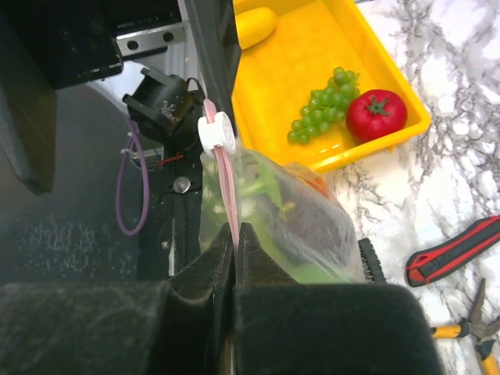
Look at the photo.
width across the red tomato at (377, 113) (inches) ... 3.1
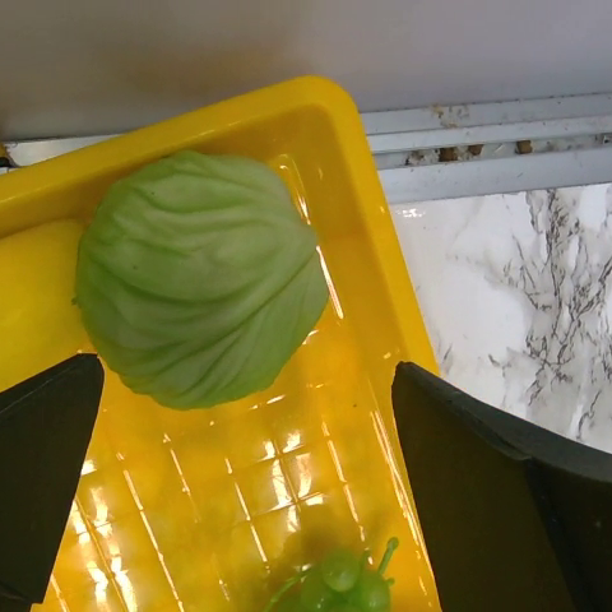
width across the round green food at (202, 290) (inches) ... 3.5
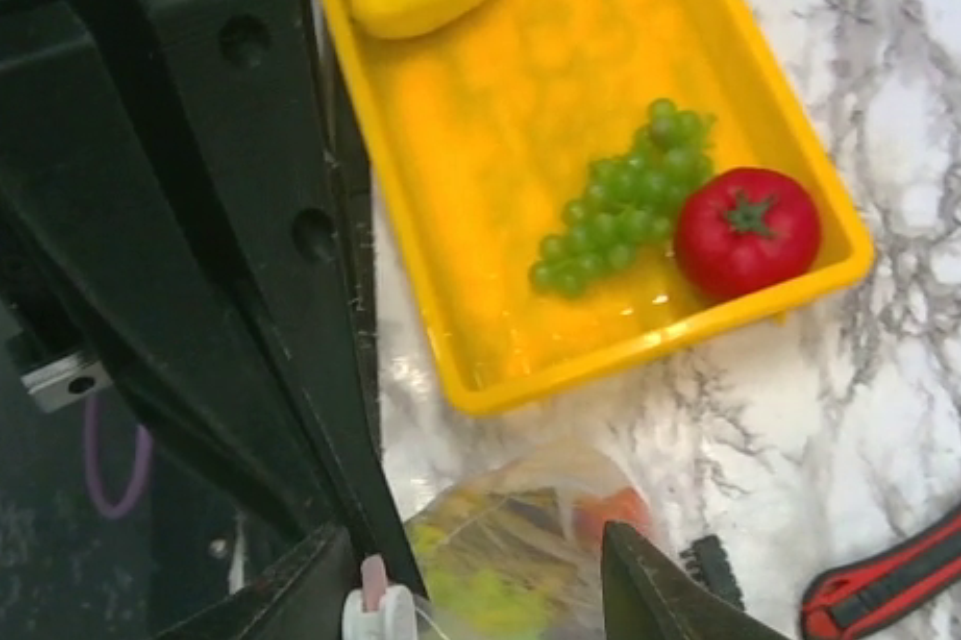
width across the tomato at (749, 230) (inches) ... 3.1
